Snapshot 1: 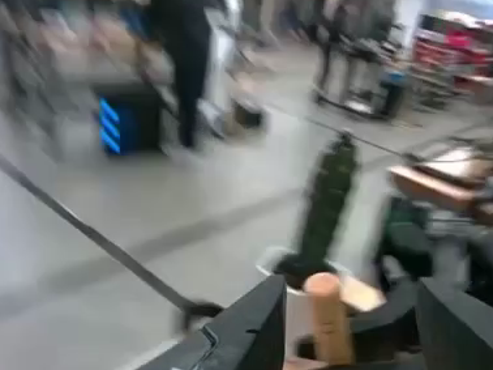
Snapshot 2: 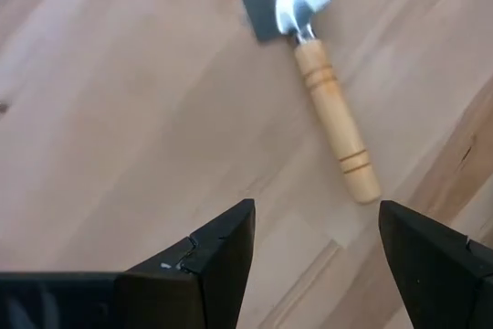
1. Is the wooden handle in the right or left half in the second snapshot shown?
right
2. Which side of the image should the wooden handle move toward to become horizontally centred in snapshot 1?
left
